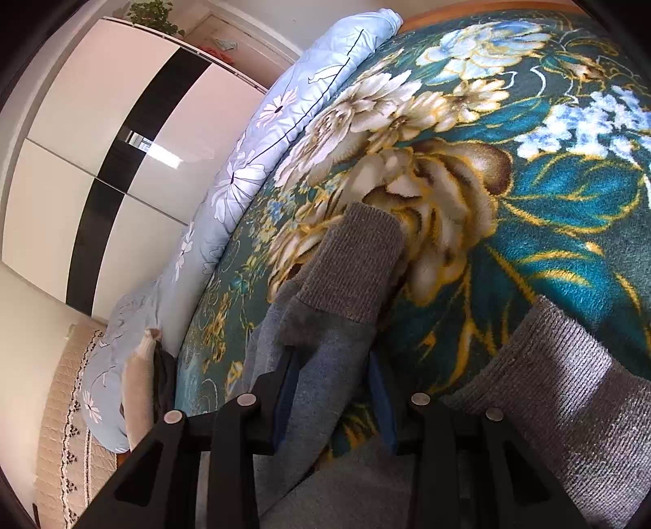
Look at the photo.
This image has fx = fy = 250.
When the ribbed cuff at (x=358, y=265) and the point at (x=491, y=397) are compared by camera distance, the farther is the ribbed cuff at (x=358, y=265).
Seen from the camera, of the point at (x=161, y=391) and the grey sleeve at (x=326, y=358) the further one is the point at (x=161, y=391).
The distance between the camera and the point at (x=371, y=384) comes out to 0.101 meters.
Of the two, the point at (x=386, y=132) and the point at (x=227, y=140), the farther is the point at (x=227, y=140).
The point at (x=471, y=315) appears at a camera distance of 0.097 meters.
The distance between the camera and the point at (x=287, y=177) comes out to 0.360 meters.
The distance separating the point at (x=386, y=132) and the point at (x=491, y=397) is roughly 0.234 meters.
